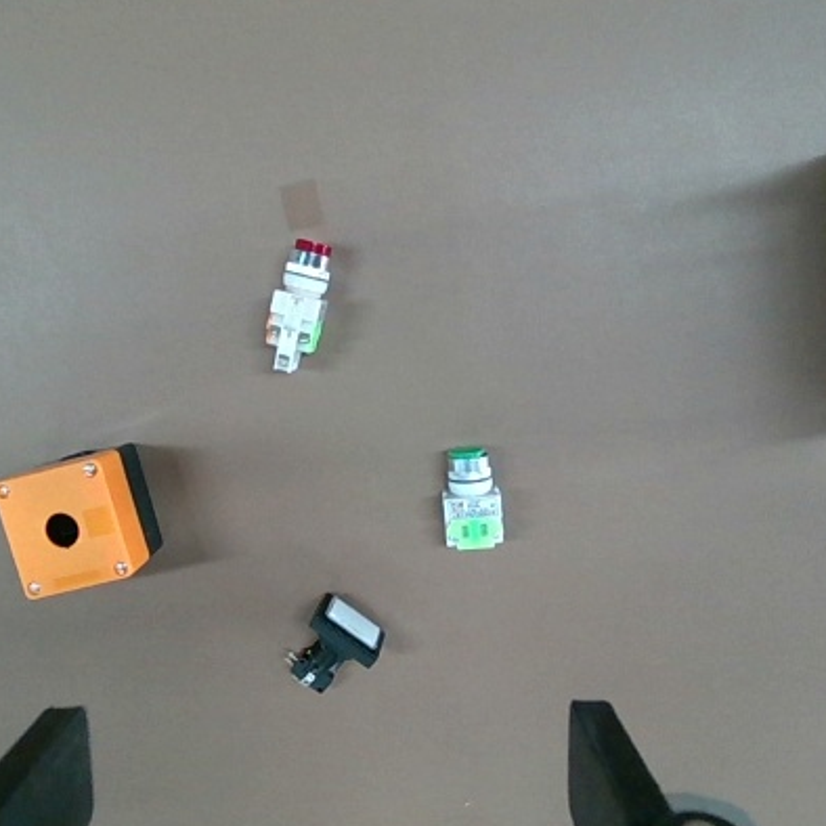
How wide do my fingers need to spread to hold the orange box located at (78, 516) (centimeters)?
Approximately 9.0 centimeters

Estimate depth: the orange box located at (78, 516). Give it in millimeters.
Approximately 493 millimeters

